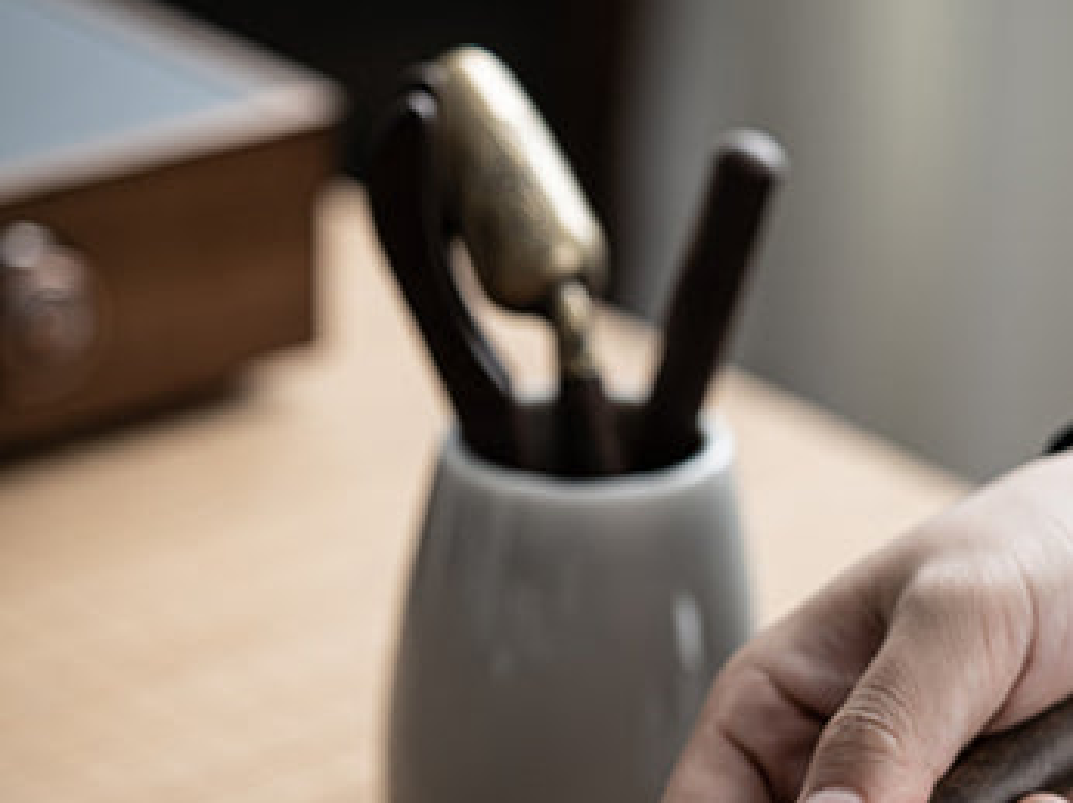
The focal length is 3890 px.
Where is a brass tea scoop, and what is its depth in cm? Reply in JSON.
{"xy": [528, 230], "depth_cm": 75.5}
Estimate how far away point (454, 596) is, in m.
0.759
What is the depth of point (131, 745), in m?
0.851
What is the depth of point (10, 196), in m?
0.944
